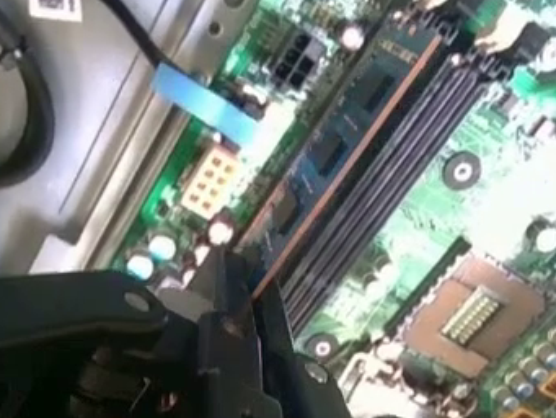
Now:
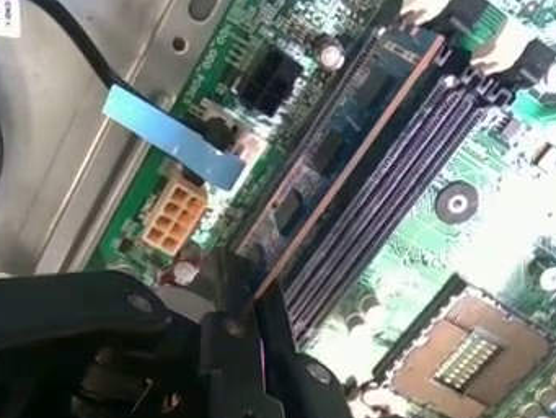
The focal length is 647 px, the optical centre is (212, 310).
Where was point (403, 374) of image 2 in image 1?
[413, 329]
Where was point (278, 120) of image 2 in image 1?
[303, 96]
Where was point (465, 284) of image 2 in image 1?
[469, 246]
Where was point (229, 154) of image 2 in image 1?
[261, 124]
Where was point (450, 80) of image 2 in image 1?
[456, 59]
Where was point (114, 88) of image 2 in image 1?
[161, 66]
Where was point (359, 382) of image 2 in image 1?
[373, 338]
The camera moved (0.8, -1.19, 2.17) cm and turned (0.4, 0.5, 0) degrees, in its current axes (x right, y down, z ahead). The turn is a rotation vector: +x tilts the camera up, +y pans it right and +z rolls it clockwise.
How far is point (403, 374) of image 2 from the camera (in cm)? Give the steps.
Same point in image 1: (413, 329)
Lens distortion: small
Without the rotation = (413, 329) rotated by (-0.4, -0.5, 0) degrees = (407, 333)
Shift in y = 333 - 374 = -41 px
Pixels from centre = 333 - 310 = 23 px
Depth = (focal length * move down - pixels from centre * move ahead) / shift = (647 * (-1.19) - 23 * 2.17) / (-41) = (-769.93 - 49.91) / (-41) = -819.84 / (-41) = 20.0 cm
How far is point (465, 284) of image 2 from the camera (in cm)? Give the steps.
Same point in image 1: (469, 246)
Lens distortion: small
Without the rotation = (469, 246) rotated by (-0.4, -0.5, 0) degrees = (462, 251)
Shift in y = 251 - 284 = -33 px
Pixels from centre = 251 - 310 = -59 px
Depth = (focal length * move down - pixels from centre * move ahead) / shift = (647 * (-1.19) - (-59) * 2.17) / (-33) = (-769.93 - (-128.03)) / (-33) = -641.9 / (-33) = 19.5 cm
